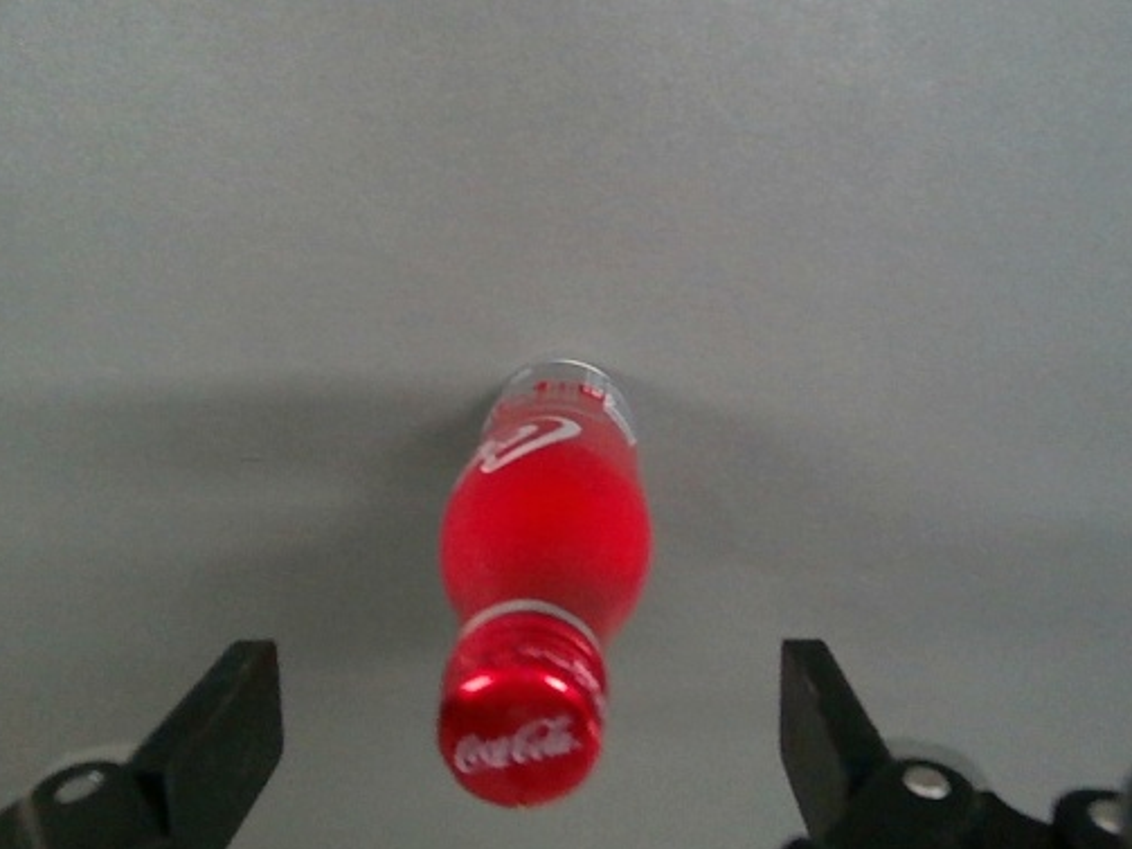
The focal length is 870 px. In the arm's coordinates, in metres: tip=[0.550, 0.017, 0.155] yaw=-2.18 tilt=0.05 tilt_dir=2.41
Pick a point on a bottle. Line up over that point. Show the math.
Bottle: at (547, 516)
Spot straight below the gripper: (520, 657)
Offset right in the picture ≈ 0.004 m
Offset up in the picture ≈ 0.016 m
Picture right, in the arm's axes = (cos(yaw), sin(yaw)) = (cos(-2.18), sin(-2.18)) = (-0.572, -0.820)
Picture up, in the arm's axes = (-sin(yaw), cos(yaw)) = (0.820, -0.572)
Move = offset right × picture right + offset up × picture up = 0.004 × (-0.572, -0.820) + 0.016 × (0.820, -0.572) = (0.011, -0.012) m
New position = tip + move = (0.550, 0.017) + (0.011, -0.012) = (0.561, 0.005) m
Distance to move = √(0.011² + (-0.012)²) = 0.016 m
Already lined up (within 0.02 m)? 0.016 < 0.02, so yes
